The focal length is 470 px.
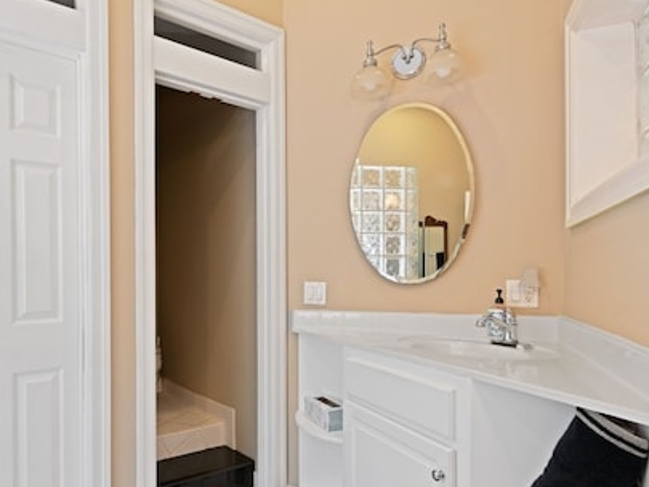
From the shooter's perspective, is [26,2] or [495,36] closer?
[26,2]

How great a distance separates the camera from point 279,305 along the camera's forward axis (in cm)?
225

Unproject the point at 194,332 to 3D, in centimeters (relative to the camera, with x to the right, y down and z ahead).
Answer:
(-88, 60, 309)

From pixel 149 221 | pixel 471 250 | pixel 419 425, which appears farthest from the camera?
pixel 471 250

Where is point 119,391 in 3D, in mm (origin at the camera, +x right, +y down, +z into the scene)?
(-804, 580, 1735)

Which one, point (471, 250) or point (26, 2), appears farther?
point (471, 250)

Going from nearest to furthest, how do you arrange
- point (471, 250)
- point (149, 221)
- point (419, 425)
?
point (419, 425) < point (149, 221) < point (471, 250)

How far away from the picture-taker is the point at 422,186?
7.32 feet

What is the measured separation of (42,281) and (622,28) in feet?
7.42

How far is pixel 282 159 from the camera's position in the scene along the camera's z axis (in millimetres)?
2321

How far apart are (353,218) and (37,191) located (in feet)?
4.39

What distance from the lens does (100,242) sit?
1703 millimetres

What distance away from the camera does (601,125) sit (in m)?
1.89

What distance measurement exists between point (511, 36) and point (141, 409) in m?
2.19

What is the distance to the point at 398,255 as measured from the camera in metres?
2.22

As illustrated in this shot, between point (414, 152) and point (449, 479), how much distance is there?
1389 millimetres

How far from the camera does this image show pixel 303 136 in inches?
92.7

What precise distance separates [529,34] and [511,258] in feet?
3.10

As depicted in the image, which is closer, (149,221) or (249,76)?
(149,221)

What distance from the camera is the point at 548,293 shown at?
6.96ft

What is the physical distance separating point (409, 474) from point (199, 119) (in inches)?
94.7

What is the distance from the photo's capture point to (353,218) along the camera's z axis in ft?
7.48

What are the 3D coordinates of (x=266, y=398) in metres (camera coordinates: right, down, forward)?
(-0.28, 0.75, 2.23)
